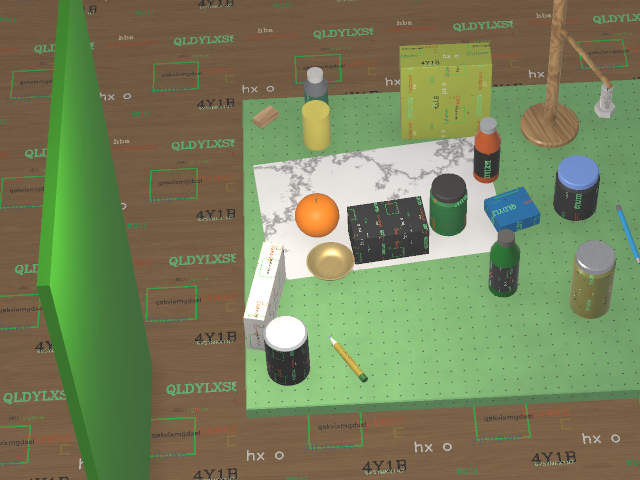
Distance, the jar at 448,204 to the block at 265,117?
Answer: 1.5 feet
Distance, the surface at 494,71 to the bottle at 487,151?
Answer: 5.0 feet
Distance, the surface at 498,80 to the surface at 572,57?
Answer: 0.7 feet
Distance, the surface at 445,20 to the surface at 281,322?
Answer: 6.7 feet
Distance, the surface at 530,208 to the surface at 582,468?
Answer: 3.1 feet
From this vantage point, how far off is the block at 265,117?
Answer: 11.4 feet
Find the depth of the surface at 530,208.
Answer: 10.8 feet
